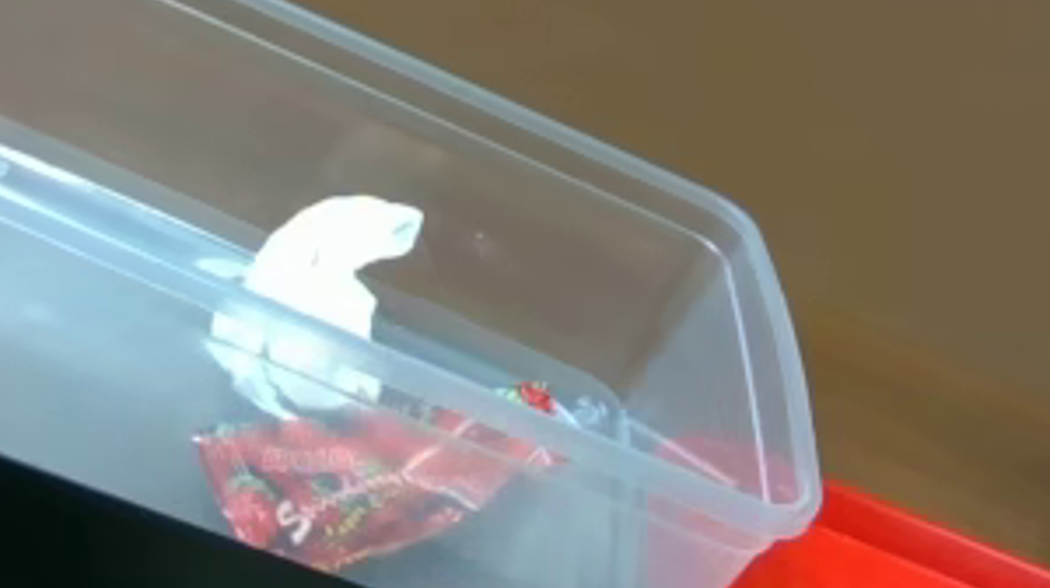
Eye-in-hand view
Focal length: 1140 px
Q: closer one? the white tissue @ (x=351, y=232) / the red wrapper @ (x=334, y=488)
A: It's the red wrapper.
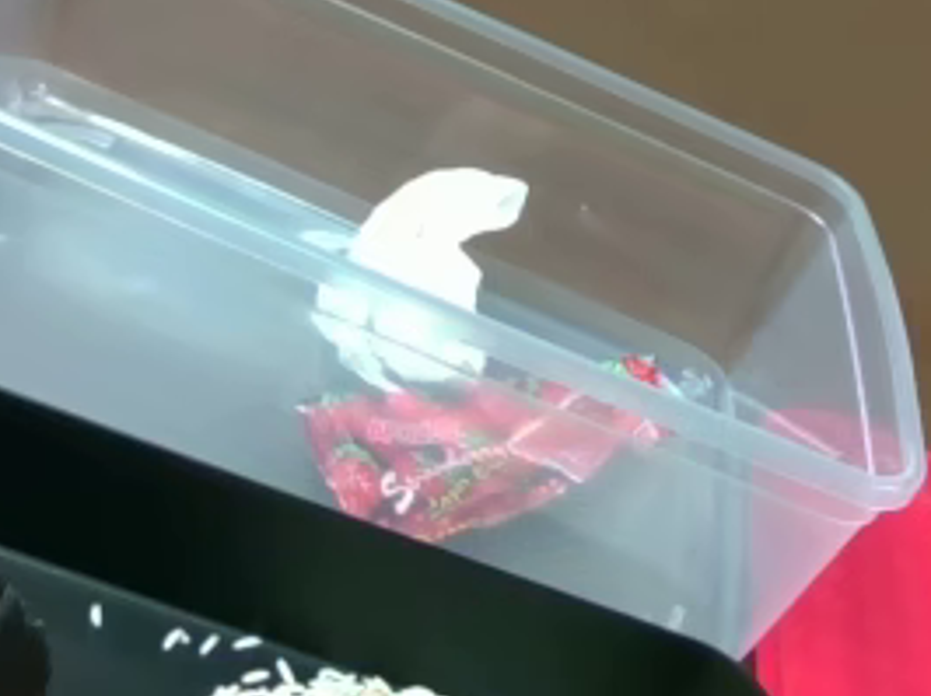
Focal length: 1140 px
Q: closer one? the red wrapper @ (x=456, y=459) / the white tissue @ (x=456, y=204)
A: It's the red wrapper.
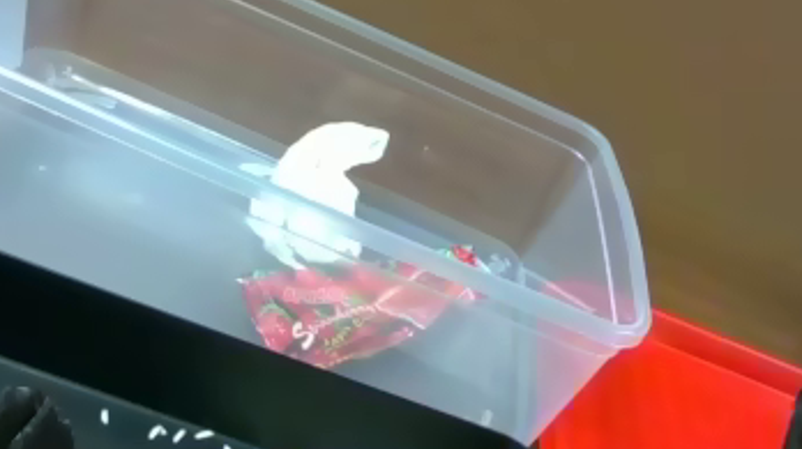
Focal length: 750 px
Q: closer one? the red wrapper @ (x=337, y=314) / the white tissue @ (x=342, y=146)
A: It's the red wrapper.
